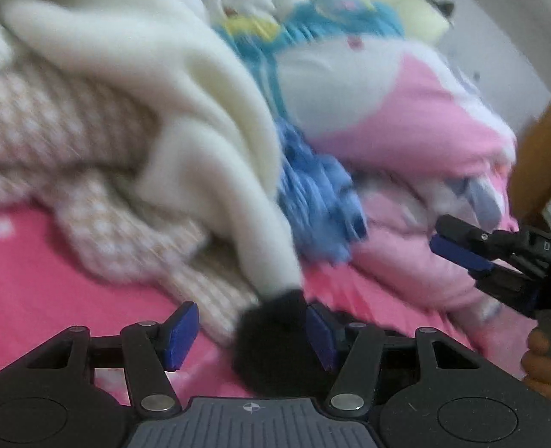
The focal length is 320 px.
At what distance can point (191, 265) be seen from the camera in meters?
0.217

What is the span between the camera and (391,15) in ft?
1.643

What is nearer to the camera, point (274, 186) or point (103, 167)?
point (103, 167)

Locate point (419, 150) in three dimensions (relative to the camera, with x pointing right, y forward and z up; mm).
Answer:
(201, 407, 103)

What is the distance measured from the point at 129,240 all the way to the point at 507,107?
2.823 metres

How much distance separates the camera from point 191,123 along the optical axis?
0.167 meters

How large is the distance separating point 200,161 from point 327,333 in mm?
119

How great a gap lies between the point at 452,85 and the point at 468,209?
207 mm

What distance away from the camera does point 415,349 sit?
84mm

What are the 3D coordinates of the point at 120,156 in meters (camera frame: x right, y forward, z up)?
(-0.094, 0.177, 0.042)

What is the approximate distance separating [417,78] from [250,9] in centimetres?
42.1

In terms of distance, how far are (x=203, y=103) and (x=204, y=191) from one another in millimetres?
53

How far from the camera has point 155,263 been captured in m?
0.182

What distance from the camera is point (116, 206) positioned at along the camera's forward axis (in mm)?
174

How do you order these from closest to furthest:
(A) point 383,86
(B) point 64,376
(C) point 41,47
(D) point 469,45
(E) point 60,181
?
(B) point 64,376 → (C) point 41,47 → (E) point 60,181 → (A) point 383,86 → (D) point 469,45

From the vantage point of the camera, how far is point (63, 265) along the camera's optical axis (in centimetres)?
15.6

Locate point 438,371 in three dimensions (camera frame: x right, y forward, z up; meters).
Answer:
(0.042, 0.067, -0.037)

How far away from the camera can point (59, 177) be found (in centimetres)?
16.1

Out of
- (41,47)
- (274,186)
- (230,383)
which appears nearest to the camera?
(41,47)

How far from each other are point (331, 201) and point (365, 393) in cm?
32.5

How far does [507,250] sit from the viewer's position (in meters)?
0.211

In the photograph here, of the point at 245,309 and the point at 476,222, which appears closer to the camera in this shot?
the point at 245,309

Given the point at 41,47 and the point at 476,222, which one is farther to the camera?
the point at 476,222
